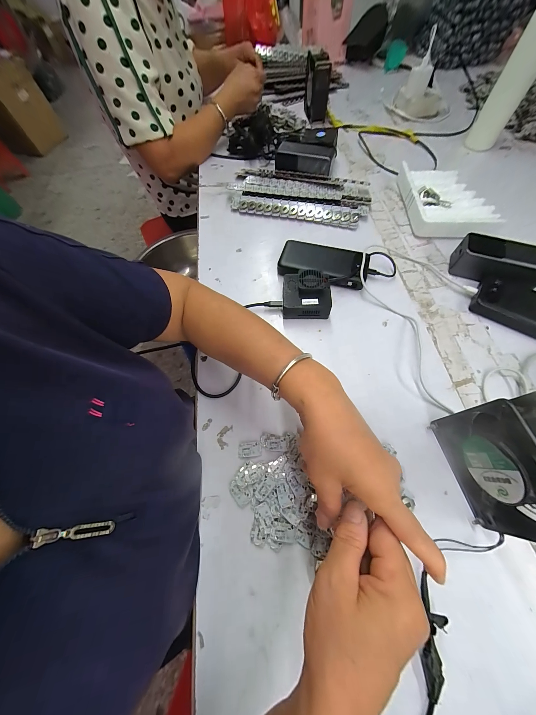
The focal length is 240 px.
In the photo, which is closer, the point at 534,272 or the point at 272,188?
the point at 534,272

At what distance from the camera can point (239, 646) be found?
23.8 centimetres

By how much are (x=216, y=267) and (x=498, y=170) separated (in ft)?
2.468

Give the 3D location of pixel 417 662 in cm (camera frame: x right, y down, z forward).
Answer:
(14.4, 29.4, 23.0)

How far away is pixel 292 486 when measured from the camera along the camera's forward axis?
0.901ft

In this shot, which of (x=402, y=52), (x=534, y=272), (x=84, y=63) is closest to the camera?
(x=534, y=272)

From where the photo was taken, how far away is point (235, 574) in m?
0.262

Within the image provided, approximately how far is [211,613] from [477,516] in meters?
0.308

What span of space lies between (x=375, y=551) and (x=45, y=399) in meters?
0.250

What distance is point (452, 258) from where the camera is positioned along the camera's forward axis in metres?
0.440

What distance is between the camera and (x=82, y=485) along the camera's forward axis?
17.0 cm

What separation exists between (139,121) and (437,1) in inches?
49.89

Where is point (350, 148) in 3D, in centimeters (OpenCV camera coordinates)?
(22.9, -58.0, 66.4)

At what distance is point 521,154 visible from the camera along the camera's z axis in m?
0.614

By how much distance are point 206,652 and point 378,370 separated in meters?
0.374

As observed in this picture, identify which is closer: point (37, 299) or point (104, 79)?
point (37, 299)

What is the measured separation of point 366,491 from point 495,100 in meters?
0.909

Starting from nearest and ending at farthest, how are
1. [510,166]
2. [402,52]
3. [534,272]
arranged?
[534,272] < [510,166] < [402,52]

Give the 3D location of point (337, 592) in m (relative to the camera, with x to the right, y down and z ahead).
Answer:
(0.045, 0.154, 0.157)

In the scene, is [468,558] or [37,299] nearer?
[37,299]

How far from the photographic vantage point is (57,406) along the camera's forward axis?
0.163m

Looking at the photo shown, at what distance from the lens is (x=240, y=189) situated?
0.539 m

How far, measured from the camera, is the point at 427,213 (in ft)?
1.562
